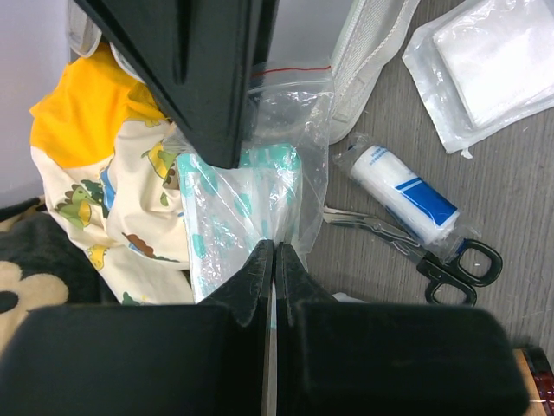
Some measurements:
What is the true 3D distance from the surface at [293, 280] to the surface at [512, 155], in centimetres? Round it. Number only. -> 21
Of the surface at [113, 168] and the surface at [45, 237], which has the smaller depth? -> surface at [113, 168]
what is distance between the surface at [113, 168] and the surface at [45, 237]
[centimetres] Round it. Number only. -> 14
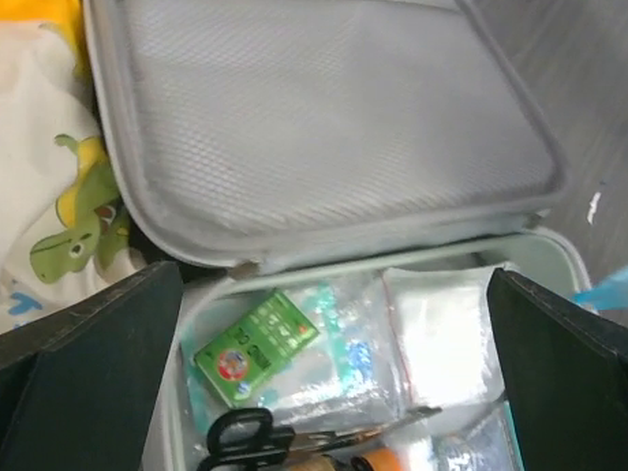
What is the true 3D distance from the surface at [624, 83] to the surface at [587, 15], in centimetres? Round it. Number only. -> 7
Of the surface at [447, 141] and the surface at [590, 362], which has the smaller depth? -> surface at [590, 362]
what is distance between the surface at [223, 32] and the surface at [590, 362]
[centimetres] Round it. Number only. -> 24
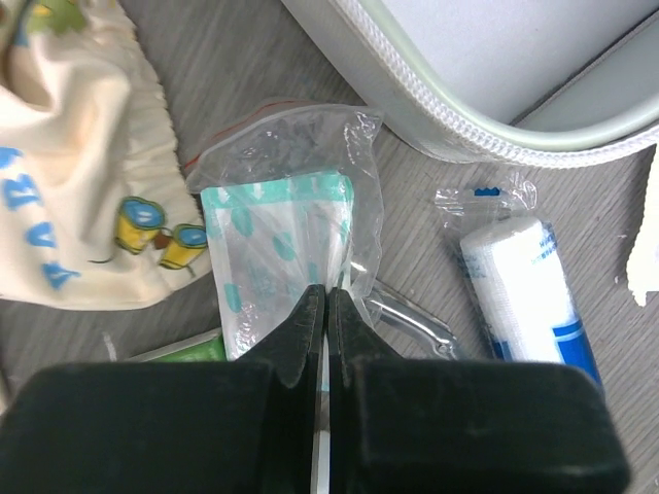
What is the true 3D distance from the surface at [462, 20] to the surface at [44, 185], in centimetres? Round it. Number only. -> 15
Of the surface at [393, 457] and the surface at [522, 318], which has the smaller depth? -> surface at [393, 457]
what is distance between the surface at [522, 318] and the surface at [506, 234]
[centimetres] Round it. Number only. -> 3
